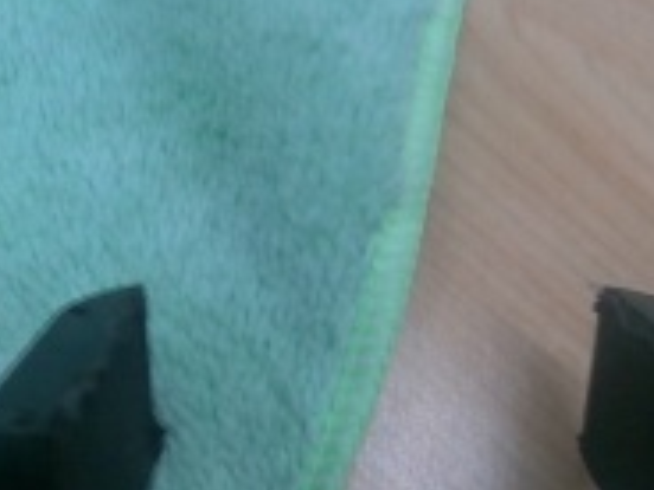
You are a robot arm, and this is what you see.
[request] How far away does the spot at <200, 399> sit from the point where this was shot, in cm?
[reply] About 9.3 centimeters
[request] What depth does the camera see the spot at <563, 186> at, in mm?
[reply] About 128 millimeters
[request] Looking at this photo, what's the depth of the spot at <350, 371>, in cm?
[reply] About 9.8 centimeters
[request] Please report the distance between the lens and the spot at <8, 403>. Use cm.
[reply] About 6.6 centimeters
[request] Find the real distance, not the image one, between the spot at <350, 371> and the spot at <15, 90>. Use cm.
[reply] About 6.7 centimeters
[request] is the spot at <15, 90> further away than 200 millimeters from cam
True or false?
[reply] False
